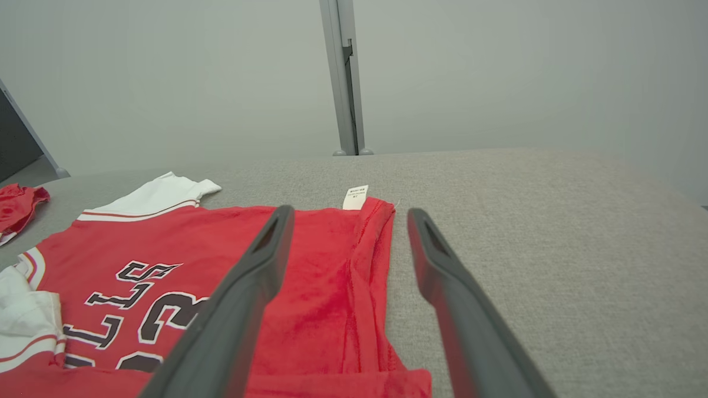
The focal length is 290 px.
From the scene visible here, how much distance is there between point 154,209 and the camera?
0.359m

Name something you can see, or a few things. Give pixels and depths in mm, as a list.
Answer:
- garment [185, 237]: 296 mm

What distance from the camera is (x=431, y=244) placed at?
0.291 feet

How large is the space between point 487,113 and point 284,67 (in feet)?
1.570

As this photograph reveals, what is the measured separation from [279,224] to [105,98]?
38.41 inches

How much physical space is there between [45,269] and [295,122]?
21.72 inches

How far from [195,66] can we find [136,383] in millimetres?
707

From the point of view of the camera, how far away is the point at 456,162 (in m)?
0.405

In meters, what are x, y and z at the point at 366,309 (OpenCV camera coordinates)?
(0.008, 0.076, 0.197)

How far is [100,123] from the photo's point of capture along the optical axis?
0.809m

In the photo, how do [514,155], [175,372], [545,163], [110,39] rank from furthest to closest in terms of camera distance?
1. [110,39]
2. [514,155]
3. [545,163]
4. [175,372]

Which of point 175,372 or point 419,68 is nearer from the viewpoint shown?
point 175,372

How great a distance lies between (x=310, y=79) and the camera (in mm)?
666

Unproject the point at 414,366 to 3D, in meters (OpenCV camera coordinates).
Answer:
(0.038, 0.107, 0.181)

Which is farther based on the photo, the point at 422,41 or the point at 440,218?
the point at 422,41

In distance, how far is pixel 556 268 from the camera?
230 mm

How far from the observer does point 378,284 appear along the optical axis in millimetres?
219

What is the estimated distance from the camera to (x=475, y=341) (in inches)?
2.48
